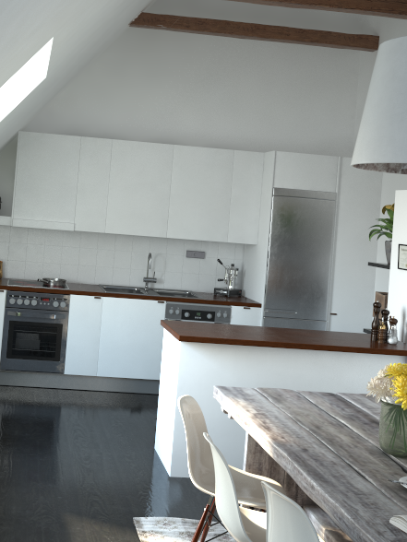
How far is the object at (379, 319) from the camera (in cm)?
576.3
